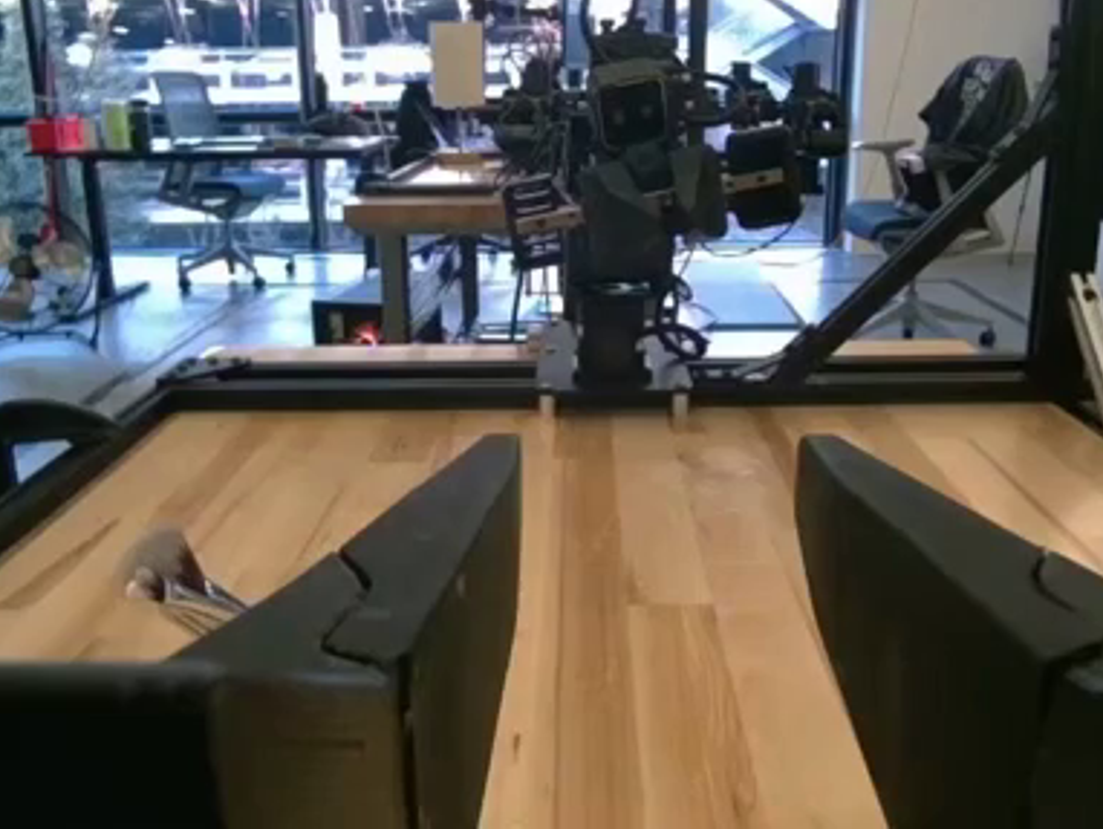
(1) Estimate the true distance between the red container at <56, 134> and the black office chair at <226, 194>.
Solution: A string stretched from the red container at <56, 134> to the black office chair at <226, 194> would measure 71.4cm.
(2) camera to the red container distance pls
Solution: The red container is at a depth of 376.9cm.
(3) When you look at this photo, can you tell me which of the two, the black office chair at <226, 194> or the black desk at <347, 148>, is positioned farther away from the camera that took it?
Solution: Between the black office chair at <226, 194> and the black desk at <347, 148>, the greater distance from the camera belongs to the black office chair.
